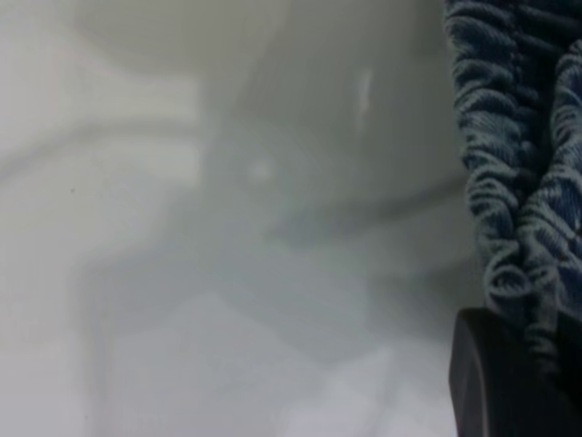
What's the range from the camera to pixel (426, 363)? Reply in plain English.
Answer:
The z-distance from the camera to pixel (426, 363) is 17.7 centimetres.
What's the range from the camera to the ruched denim near (522, 182)? Reply in plain English.
Answer:
The z-distance from the camera to the ruched denim near (522, 182) is 13.3 centimetres.
What's the range from the camera to pixel (253, 216)? Reply in plain English.
Answer:
The z-distance from the camera to pixel (253, 216) is 16.5 centimetres.
What's the range from the camera to pixel (502, 37)? Reply in plain English.
Answer:
The z-distance from the camera to pixel (502, 37) is 13.7 centimetres.
What's the range from the camera to pixel (380, 373)? Reply in plain English.
Answer:
The z-distance from the camera to pixel (380, 373) is 17.5 centimetres.
What's the range from the camera to pixel (282, 247)? Reply in plain English.
Answer:
The z-distance from the camera to pixel (282, 247) is 16.7 centimetres.
